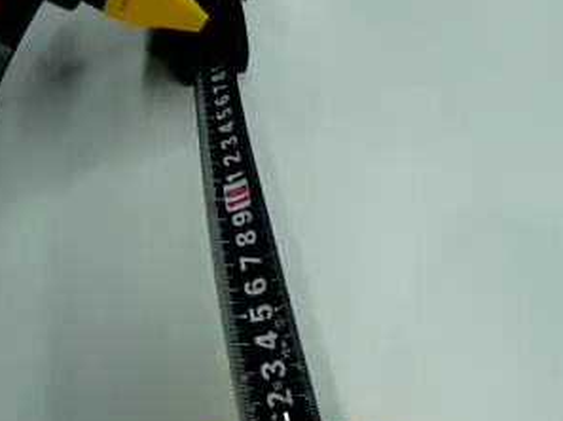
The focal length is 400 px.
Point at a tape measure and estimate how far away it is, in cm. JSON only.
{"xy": [279, 408], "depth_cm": 11.9}
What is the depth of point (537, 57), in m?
0.205
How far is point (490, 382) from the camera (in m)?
0.130
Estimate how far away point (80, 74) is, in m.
0.231
